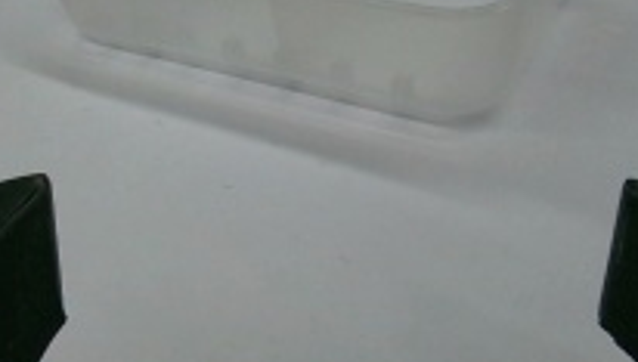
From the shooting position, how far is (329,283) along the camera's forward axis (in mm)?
202

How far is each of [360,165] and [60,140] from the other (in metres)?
0.123

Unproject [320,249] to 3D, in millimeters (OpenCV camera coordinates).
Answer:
(0, 22, 213)

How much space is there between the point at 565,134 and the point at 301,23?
100 millimetres

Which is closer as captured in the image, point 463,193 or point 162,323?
point 162,323

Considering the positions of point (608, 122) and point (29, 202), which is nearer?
point (29, 202)

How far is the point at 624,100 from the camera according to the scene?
0.825 ft

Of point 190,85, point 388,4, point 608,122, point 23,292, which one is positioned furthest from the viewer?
point 190,85

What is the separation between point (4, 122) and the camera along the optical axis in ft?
0.920

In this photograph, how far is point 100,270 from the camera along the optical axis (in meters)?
0.214

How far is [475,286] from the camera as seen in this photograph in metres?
0.197

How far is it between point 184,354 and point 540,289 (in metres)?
0.102

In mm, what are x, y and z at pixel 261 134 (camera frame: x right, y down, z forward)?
(-22, -18, 257)

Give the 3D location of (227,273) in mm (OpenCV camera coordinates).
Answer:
(-29, 29, 208)

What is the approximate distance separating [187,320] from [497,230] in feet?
0.322

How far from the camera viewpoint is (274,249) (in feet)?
0.704

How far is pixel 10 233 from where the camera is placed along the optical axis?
0.081m

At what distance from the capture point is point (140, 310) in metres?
0.201

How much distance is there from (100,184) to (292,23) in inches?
3.64

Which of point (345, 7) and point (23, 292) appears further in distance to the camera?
point (345, 7)

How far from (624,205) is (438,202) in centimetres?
12.4

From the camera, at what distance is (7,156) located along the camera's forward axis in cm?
26.3

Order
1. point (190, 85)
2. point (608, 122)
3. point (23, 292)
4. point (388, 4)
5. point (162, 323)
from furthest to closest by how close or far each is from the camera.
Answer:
point (190, 85)
point (608, 122)
point (388, 4)
point (162, 323)
point (23, 292)
